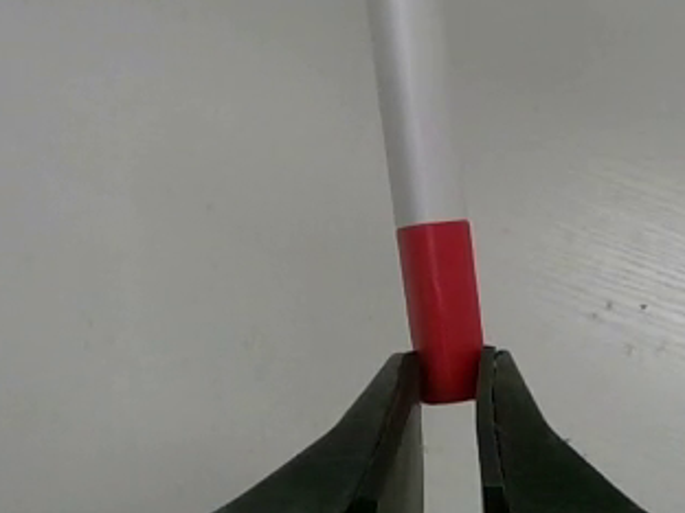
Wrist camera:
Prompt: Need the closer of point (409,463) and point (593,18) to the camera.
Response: Point (409,463).

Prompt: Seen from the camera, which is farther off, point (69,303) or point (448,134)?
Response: Point (69,303).

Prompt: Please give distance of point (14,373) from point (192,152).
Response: 11.5 centimetres.

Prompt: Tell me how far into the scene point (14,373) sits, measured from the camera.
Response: 37.5 centimetres.

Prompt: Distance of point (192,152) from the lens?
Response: 37.6 centimetres.

